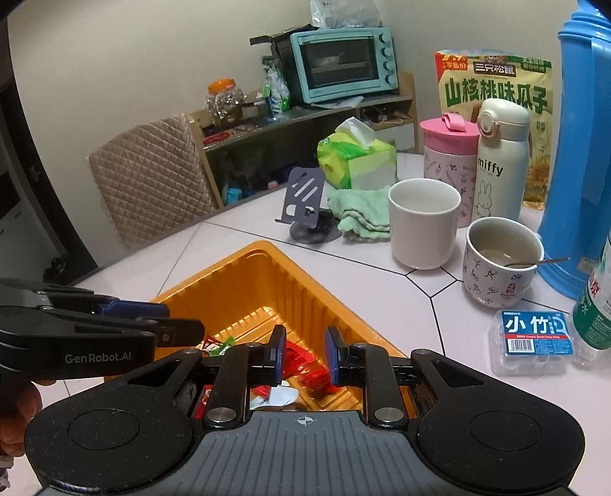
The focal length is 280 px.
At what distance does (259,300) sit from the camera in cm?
32.1

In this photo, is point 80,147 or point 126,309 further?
point 80,147

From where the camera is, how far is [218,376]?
0.241 feet

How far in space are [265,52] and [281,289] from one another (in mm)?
1217

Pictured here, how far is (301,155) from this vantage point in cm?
133.5

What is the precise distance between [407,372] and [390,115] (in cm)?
125.2

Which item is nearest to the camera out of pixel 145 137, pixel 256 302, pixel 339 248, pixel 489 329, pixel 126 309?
pixel 126 309

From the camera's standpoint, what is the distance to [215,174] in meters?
0.971

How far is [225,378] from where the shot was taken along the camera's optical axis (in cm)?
7.3

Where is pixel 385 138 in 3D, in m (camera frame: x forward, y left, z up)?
(1.070, -0.331, 0.516)

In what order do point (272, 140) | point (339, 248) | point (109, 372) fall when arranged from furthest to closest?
point (272, 140), point (339, 248), point (109, 372)

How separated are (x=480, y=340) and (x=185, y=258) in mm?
434

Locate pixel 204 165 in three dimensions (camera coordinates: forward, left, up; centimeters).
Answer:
(85.5, 32.8, 32.2)

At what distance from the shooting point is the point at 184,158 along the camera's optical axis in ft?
3.124

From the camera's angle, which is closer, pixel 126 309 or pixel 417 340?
pixel 126 309

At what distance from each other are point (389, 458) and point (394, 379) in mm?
31

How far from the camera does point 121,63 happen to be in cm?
79.4

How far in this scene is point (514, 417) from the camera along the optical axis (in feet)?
0.151

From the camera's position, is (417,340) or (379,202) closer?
(417,340)

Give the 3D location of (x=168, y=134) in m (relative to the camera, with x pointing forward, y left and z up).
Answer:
(0.888, 0.504, 0.476)

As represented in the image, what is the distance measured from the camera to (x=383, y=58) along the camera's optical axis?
930 millimetres

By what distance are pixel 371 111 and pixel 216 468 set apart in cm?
127.0

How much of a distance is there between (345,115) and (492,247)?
0.931 m
